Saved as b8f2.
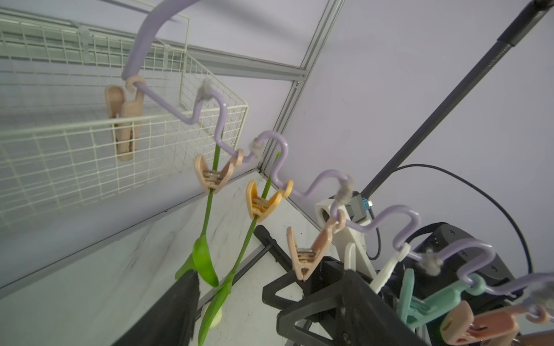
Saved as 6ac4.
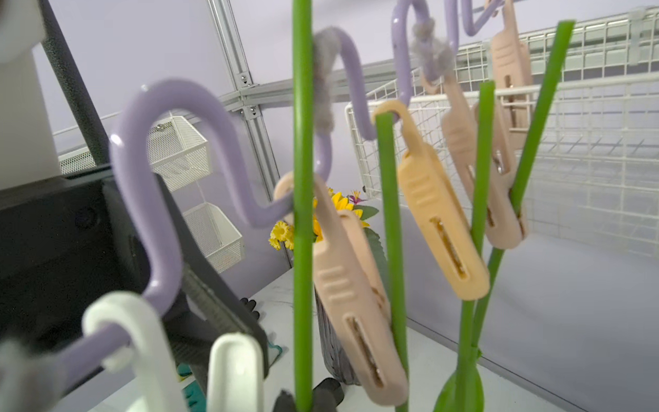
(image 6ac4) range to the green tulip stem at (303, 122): 3.1 inches.
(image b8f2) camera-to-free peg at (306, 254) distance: 6.6 inches.
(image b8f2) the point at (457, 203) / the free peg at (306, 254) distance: 22.5 inches.
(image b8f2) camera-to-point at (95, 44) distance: 8.7 inches.
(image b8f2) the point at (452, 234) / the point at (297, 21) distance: 20.6 inches.
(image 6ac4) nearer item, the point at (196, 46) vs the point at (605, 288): The point at (605, 288).
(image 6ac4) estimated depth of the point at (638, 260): 13.9 inches.
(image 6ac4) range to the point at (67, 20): 21.0 inches.
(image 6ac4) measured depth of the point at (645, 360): 15.0 inches.
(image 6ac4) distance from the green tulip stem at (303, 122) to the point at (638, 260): 15.9 inches.
